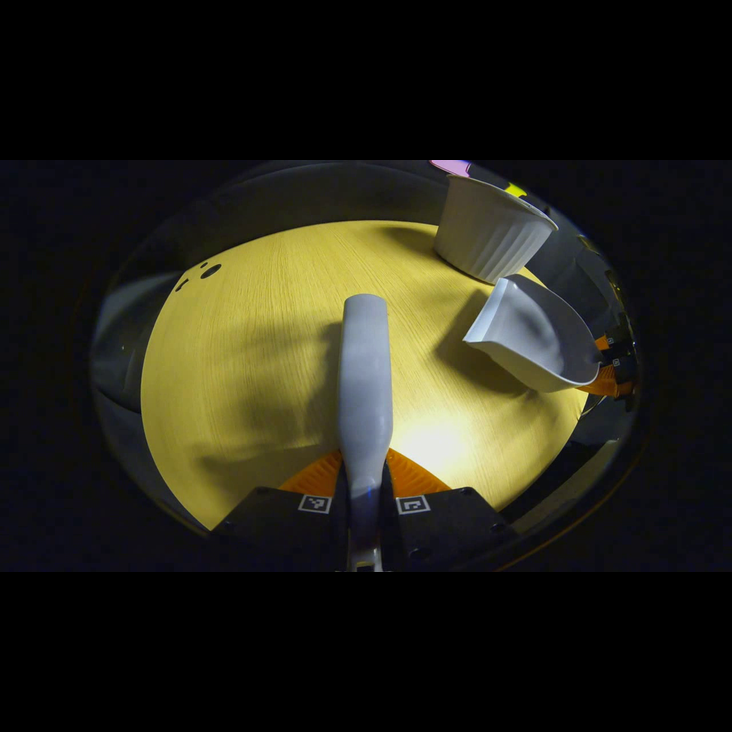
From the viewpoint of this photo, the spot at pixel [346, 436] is 10 centimeters away.
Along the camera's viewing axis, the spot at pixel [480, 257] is 20 centimeters out.
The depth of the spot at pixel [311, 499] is 7 centimeters.
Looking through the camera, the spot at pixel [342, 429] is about 11 centimeters away.
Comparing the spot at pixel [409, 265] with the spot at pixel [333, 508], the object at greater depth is the spot at pixel [409, 265].
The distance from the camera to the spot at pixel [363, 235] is 26 centimeters.
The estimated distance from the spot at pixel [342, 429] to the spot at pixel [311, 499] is 5 centimeters.
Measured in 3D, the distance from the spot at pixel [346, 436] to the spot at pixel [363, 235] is 38 centimeters.
